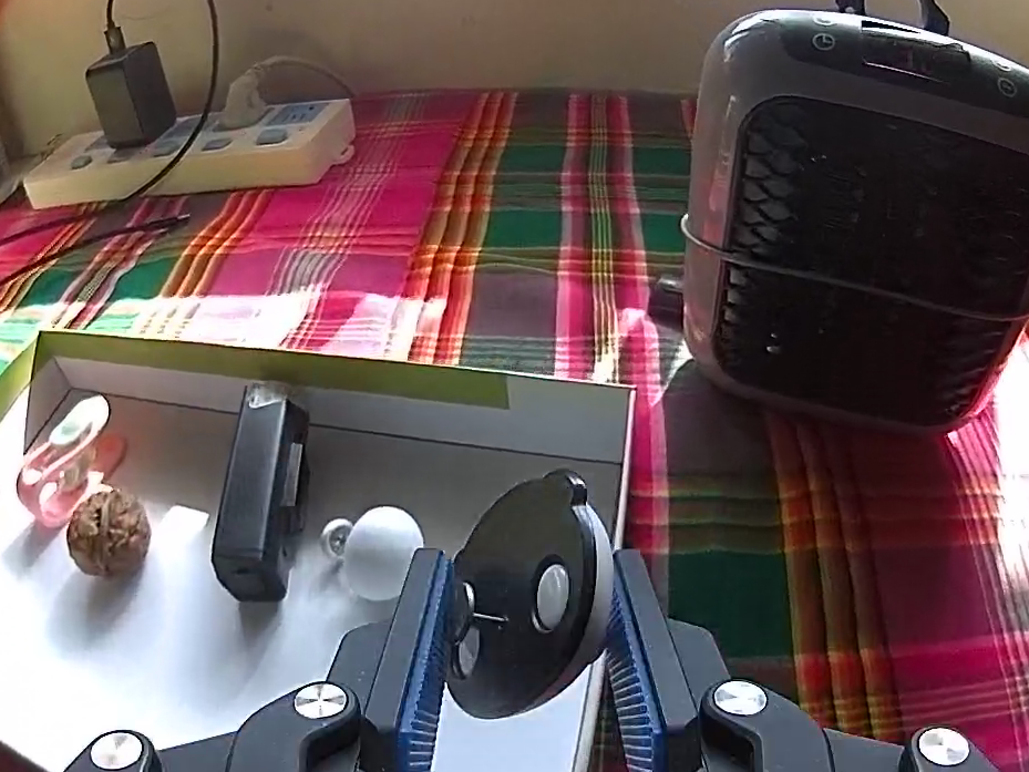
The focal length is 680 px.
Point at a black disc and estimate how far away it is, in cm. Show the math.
Position in the image: (526, 598)
Edges: (524, 712), (540, 477)
Span in the image = sqrt((540 - 524)^2 + (712 - 477)^2) = 236 px
Real span ≈ 3.9 cm
Depth = focal length * real span / span in the image = 680 * 3.9 / 236 = 11.2 cm
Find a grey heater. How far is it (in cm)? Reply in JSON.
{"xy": [875, 222], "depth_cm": 16.4}
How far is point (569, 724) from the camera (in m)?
0.159
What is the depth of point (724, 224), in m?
0.187
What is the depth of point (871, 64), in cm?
14.3
